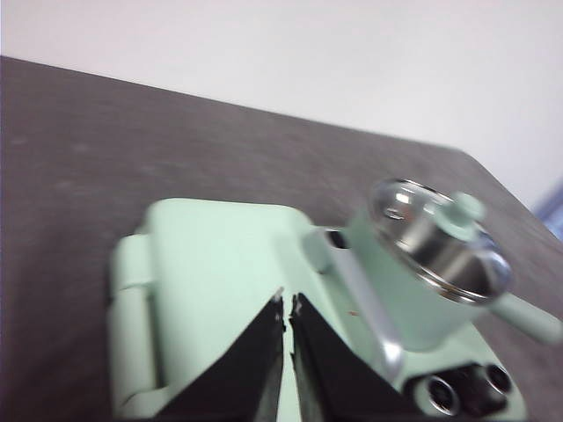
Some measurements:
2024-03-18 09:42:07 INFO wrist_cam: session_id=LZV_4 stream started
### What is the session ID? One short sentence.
The session ID is LZV_4.

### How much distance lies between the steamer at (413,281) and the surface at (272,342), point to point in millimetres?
271 millimeters

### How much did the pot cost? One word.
Unknown

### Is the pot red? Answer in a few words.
No, it's pale green.

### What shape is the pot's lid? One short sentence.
The pot's lid is round.

